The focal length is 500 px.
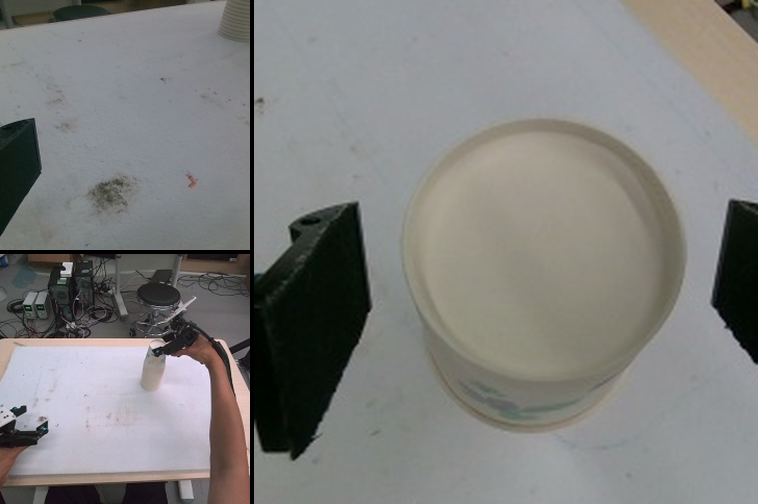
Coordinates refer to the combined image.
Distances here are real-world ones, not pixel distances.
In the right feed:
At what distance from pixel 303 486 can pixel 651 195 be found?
0.236 meters

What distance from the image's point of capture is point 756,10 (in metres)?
1.173

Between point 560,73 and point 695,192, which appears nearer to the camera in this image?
point 695,192

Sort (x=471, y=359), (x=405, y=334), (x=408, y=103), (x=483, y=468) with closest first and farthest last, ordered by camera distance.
1. (x=471, y=359)
2. (x=483, y=468)
3. (x=405, y=334)
4. (x=408, y=103)

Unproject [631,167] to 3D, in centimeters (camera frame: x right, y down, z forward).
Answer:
(2.5, -1.7, 10.0)

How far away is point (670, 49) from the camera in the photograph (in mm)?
354

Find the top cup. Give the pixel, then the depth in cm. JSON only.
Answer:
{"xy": [545, 265], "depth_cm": 9.5}

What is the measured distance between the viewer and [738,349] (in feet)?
0.877

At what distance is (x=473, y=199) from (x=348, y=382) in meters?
0.197

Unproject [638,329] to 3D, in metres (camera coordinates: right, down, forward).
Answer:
(0.024, 0.014, 0.092)

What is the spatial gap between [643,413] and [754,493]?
0.213 ft

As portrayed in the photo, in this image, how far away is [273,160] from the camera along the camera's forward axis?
12.10 inches

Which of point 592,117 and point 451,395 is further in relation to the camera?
point 592,117

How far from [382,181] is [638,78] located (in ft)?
0.585

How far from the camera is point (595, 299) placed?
0.093 m

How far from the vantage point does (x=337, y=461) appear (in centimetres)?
24.9

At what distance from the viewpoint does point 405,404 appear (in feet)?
0.848

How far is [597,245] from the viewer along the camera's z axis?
3.78 inches
